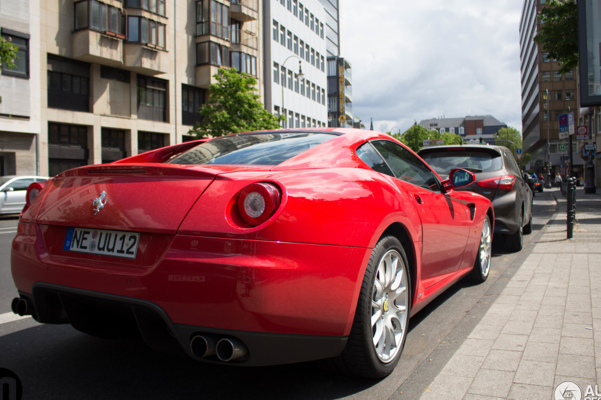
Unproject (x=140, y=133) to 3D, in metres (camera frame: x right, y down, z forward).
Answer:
(-9.79, -4.09, 31.11)

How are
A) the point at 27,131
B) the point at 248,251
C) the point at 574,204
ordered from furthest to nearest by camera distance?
the point at 27,131, the point at 574,204, the point at 248,251

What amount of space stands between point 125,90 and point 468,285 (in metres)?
28.1

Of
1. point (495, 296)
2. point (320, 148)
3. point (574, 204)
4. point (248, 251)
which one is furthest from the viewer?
point (574, 204)

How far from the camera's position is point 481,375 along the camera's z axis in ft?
9.25

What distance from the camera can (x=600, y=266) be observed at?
610cm

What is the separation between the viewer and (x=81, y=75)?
89.7 ft

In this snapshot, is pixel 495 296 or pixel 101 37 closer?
pixel 495 296

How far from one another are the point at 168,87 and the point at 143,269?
1259 inches

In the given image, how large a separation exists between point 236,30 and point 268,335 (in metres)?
40.7

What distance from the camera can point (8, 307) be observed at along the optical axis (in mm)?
4466

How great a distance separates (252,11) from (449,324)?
39.9 m

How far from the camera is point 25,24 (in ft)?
80.1

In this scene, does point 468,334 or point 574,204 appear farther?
point 574,204

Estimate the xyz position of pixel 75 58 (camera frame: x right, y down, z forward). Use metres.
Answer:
(-11.82, -7.44, 26.69)

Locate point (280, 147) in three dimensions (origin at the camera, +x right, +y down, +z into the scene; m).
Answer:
(-0.12, -0.32, 3.12)

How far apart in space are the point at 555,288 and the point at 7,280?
19.2ft

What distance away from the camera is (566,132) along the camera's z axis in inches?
691

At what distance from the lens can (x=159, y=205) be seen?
2401 mm

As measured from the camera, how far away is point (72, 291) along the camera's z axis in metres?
2.45

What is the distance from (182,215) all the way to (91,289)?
0.57 meters

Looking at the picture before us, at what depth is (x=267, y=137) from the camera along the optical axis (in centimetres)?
351

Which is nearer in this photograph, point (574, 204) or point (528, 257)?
point (528, 257)
